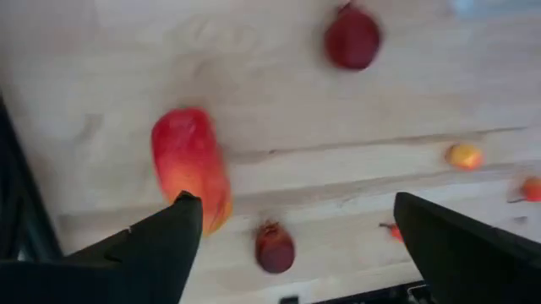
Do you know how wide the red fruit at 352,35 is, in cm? Around 4 cm
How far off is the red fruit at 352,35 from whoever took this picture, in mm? Around 211 mm
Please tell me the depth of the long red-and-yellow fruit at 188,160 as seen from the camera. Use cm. Around 22 cm
